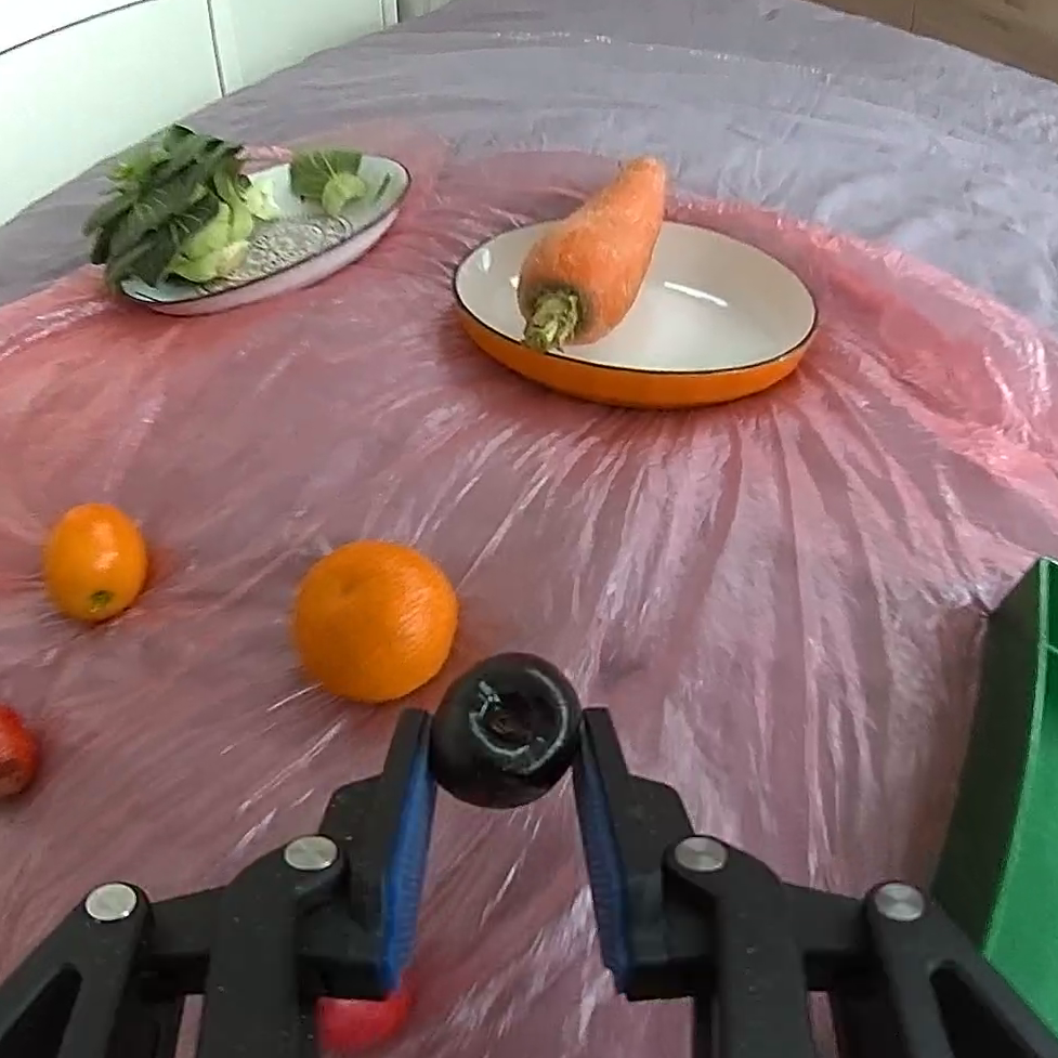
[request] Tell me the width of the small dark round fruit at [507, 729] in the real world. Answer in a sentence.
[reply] The small dark round fruit at [507, 729] has a width of 2.4 cm.
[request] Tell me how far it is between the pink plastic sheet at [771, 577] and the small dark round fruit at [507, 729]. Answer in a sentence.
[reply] In the real scene, the pink plastic sheet at [771, 577] and the small dark round fruit at [507, 729] are separated by 11.4 cm, point to point.
